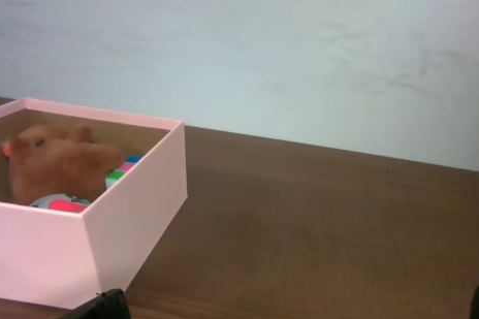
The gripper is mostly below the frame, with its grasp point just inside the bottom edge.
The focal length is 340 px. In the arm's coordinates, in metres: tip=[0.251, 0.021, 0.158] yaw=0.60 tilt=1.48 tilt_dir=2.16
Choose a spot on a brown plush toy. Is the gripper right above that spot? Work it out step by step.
Brown plush toy: pixel (61, 164)
Spot straight below the gripper: below the picture
Gap right in the picture ~ -0.218 m
Gap up in the picture ~ 0.229 m
Picture right, in the arm's axes = (cos(yaw), sin(yaw)) = (cos(0.60), sin(0.60)) = (0.825, 0.565)
Picture up, in the arm's axes = (-sin(yaw), cos(yaw)) = (-0.565, 0.825)
Move = gap right * picture right + gap up * picture up = -0.218 * (0.825, 0.565) + 0.229 * (-0.565, 0.825) = (-0.309, 0.066) m
Target = tip + move = (0.251, 0.021) + (-0.309, 0.066) = (-0.058, 0.087) m
Distance to move = sqrt((-0.309)**2 + 0.066**2) = 0.316 m
Lined up (within 0.02 m)? 0.316 >= 0.02, so no
